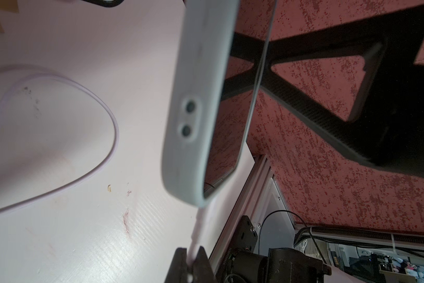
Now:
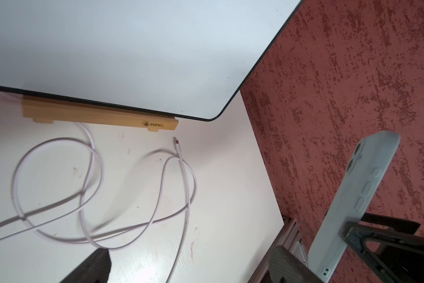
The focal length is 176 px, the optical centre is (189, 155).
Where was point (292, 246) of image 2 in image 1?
[265, 184]
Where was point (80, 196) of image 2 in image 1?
out of view
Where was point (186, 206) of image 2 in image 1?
[103, 162]
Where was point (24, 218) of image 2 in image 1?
out of view
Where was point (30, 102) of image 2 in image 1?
out of view
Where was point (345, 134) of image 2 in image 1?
[319, 27]
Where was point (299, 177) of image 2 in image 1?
[267, 103]
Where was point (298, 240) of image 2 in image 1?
[271, 177]
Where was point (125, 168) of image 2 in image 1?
out of view
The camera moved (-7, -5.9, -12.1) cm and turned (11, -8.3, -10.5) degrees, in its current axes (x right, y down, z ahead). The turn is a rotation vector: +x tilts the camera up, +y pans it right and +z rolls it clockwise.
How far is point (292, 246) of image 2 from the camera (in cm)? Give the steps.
Same point in image 1: (265, 184)
Lens distortion: small, but non-square pixels can throw off triangulation
Depth by eye ≈ 56.5 cm
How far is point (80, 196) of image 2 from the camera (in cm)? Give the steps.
Same point in image 1: out of view, so can't triangulate
Depth by eye ≈ 24.0 cm
